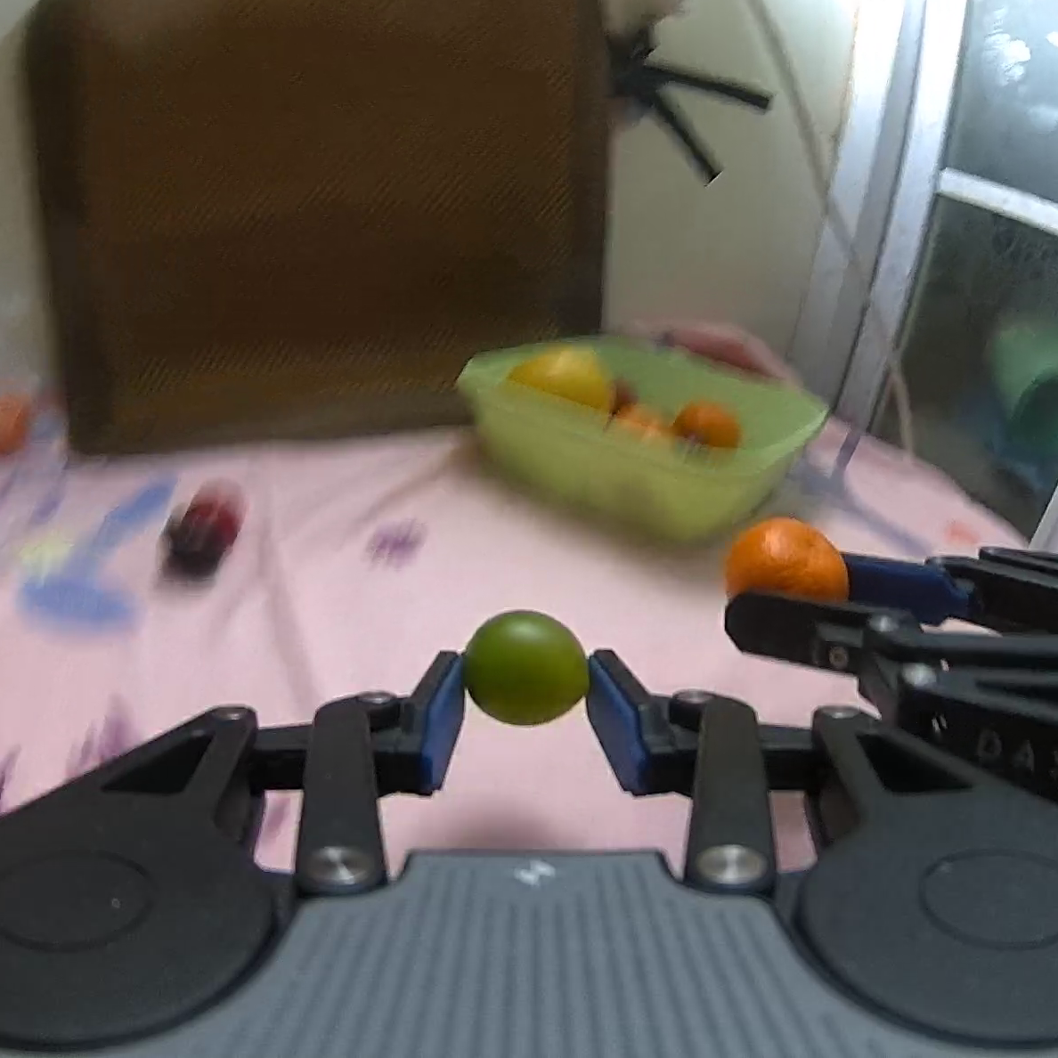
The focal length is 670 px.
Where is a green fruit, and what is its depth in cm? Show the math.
Position in the image: (525, 667)
Edge pixels: (480, 626), (567, 714)
Size in pixels = sqrt((567 - 480)^2 + (714 - 626)^2) = 124 px
Real size ≈ 2.8 cm
Distance from the camera = focal length * real size / size in pixels = 670 * 2.8 / 124 = 15.1 cm
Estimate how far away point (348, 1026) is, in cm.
3.9
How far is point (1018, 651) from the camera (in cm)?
11.1
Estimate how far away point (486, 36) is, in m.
0.345
